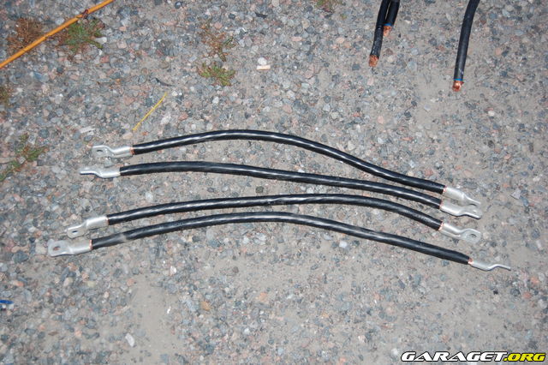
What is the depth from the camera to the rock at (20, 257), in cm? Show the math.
Opposite edges: (13, 257), (29, 257)
True size parallel to the image plane ~ 2.5 cm
Size in the image = 29 - 13 = 16 px
Focal length ~ 700 px
Depth = focal length * true size / size in the image = 700 * 2.5 / 16 = 109.4 cm
